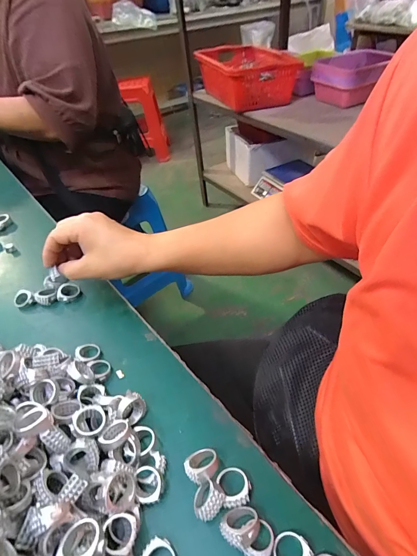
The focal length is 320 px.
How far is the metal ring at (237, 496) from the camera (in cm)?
23.0
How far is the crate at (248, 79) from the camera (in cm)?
121.0
